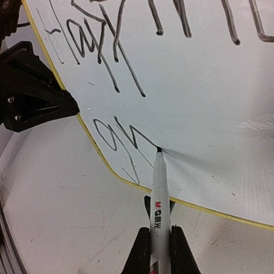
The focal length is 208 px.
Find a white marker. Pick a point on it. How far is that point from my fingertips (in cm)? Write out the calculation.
Where the fingertips would meet: at (166, 234), depth ≈ 9.4 cm
White marker: at (159, 189), depth ≈ 10.9 cm
Forward = object depth - fingertip depth = 10.9 - 9.4 = 1.5 cm
Right of the fingertips ≈ -0.4 cm
Down from the fingertips ≈ -1.9 cm
Distance = sqrt(forward^2 + right^2 + down^2) = sqrt(1.5^2 + (-0.4)^2 + (-1.9)^2) = 2.5 cm
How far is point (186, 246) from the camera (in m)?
0.074
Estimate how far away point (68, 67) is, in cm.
13.3
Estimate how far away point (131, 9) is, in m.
0.081
